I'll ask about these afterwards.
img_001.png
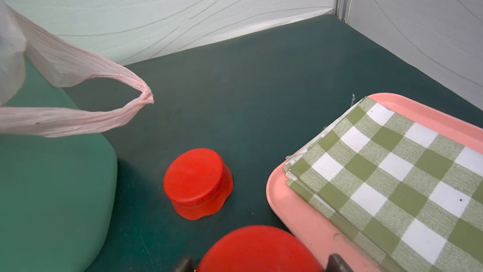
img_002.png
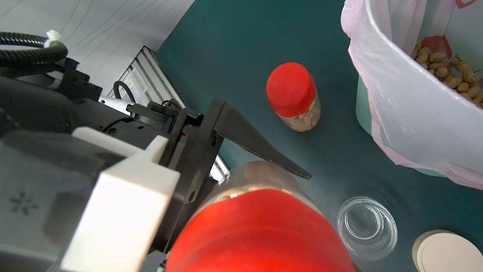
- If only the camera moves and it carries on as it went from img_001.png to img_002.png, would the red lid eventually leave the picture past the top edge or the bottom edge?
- the top edge
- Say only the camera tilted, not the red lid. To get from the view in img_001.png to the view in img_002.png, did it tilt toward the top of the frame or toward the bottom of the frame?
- toward the bottom of the frame
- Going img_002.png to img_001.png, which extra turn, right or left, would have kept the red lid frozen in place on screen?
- left
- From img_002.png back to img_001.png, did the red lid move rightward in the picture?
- no
